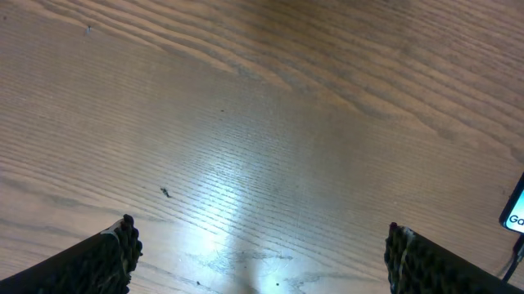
What's the forward offset of the phone from the fingertips along the tool axis (centimeters)? Return JSON. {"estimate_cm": 16}
How far should the hand move laterally to line up with the phone (centimeters)? Return JSON. Positive means left. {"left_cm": -27}
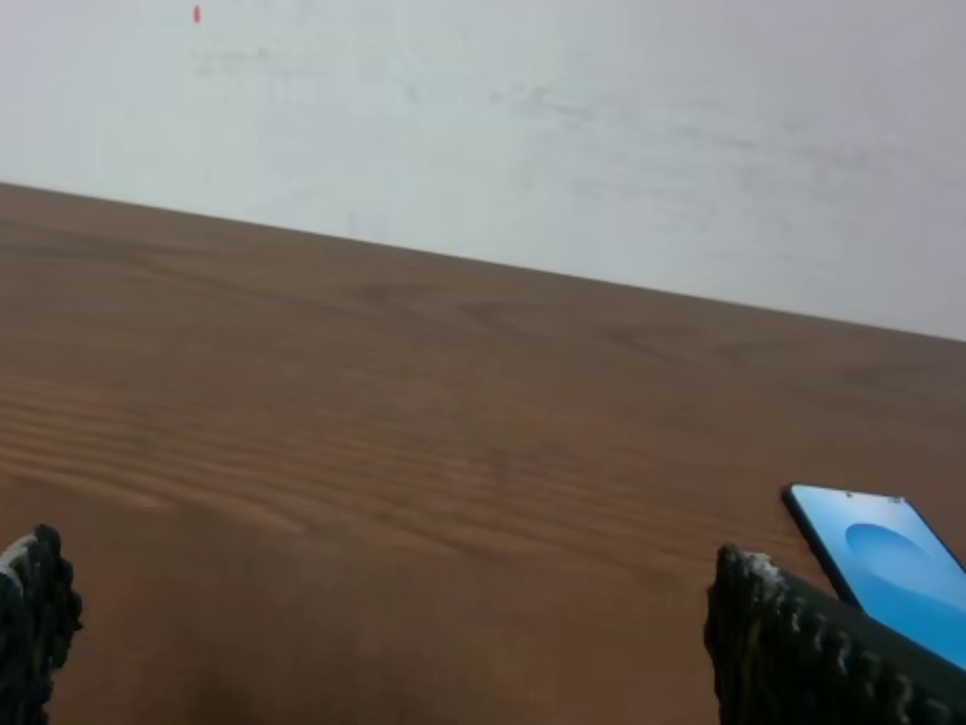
What's the forward offset of the phone from the fingertips along the tool axis (centimeters)? Return JSON. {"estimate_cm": 18}
How far should the hand move laterally to line up with the phone (centimeters)? Return JSON. Positive means left. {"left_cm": -25}
